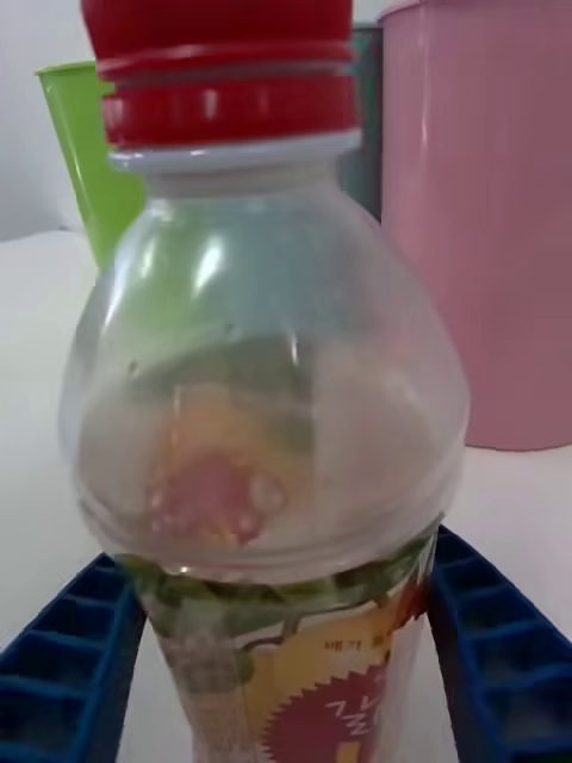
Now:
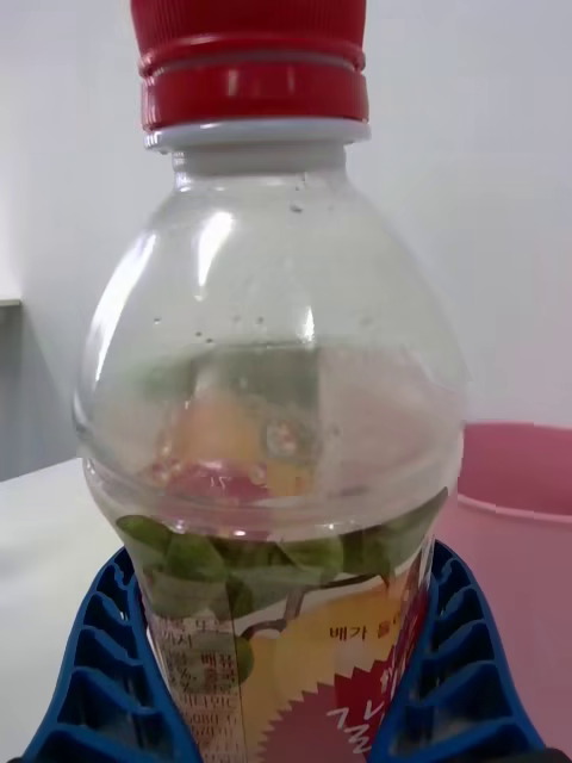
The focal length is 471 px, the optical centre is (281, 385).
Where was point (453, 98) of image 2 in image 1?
out of view
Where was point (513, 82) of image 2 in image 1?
out of view
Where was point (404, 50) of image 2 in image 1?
out of view
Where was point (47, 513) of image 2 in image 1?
out of view
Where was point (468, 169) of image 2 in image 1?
out of view
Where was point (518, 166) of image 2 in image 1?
out of view
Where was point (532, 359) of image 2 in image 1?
out of view
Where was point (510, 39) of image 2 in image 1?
out of view
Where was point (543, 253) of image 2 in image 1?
out of view
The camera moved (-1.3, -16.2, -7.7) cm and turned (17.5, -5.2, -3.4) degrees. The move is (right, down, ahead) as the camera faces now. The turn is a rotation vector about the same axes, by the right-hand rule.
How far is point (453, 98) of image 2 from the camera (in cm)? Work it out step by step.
Match in image 1: out of view, so can't triangulate
Depth ≈ 46.4 cm
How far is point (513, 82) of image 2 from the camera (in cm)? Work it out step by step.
Match in image 1: out of view, so can't triangulate
Depth ≈ 42.8 cm
